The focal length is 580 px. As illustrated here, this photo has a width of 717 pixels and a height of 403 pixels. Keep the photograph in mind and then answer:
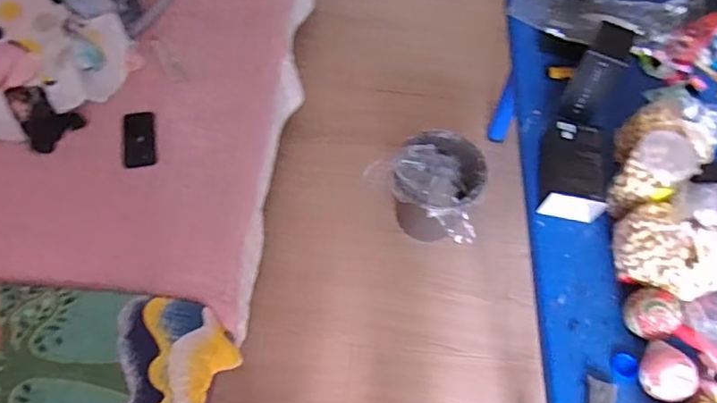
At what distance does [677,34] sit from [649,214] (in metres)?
0.453

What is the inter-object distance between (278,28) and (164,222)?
0.594 meters

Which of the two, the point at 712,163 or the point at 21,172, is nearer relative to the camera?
the point at 712,163

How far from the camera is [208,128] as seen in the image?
4.258ft

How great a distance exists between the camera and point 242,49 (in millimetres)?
1425

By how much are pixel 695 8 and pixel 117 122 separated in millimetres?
1217

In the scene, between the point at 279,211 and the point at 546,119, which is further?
the point at 279,211

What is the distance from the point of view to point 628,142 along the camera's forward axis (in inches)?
44.84

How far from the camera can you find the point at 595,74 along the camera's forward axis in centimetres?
110.8

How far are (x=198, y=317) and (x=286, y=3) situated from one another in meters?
0.863

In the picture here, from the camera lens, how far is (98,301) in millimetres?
1079

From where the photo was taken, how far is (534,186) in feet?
3.846

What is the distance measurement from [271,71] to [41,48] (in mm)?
482

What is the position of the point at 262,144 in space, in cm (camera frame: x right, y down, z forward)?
(-21.5, -12.7, 131.0)

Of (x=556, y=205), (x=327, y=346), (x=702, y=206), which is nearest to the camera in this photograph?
(x=702, y=206)

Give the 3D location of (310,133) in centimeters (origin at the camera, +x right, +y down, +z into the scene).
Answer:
(-14.0, -19.7, 170.6)

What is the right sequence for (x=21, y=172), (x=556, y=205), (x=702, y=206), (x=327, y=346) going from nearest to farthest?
(x=702, y=206) < (x=556, y=205) < (x=21, y=172) < (x=327, y=346)

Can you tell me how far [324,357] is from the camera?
54.37 inches

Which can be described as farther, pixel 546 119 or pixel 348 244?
pixel 348 244

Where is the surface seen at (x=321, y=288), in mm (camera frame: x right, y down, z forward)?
(-93, 217, 1440)

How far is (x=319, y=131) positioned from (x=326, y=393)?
0.755m

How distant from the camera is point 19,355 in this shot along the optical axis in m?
1.027

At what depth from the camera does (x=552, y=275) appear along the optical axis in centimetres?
104.8
